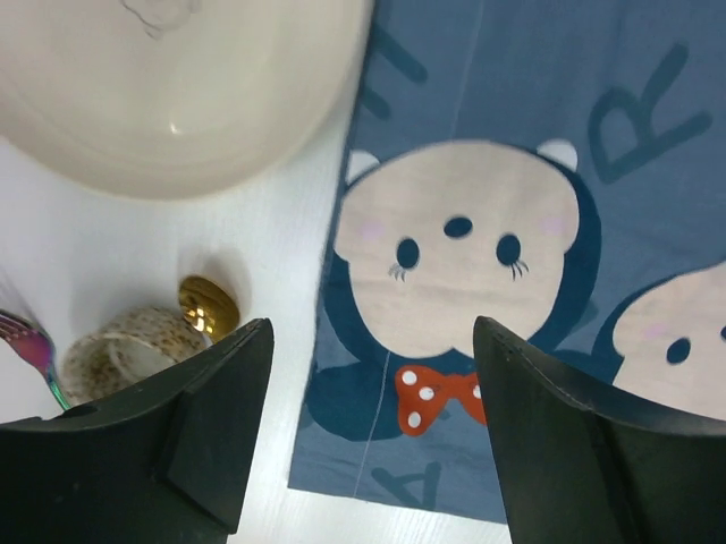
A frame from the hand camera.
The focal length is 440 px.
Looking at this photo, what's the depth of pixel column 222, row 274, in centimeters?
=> 25.7 cm
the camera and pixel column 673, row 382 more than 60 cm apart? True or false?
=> False
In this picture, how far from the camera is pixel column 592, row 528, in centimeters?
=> 7.2 cm
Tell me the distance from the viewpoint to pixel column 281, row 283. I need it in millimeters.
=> 258 mm
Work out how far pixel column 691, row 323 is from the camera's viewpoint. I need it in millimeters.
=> 256 mm
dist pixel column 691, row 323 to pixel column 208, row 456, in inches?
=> 10.9 in
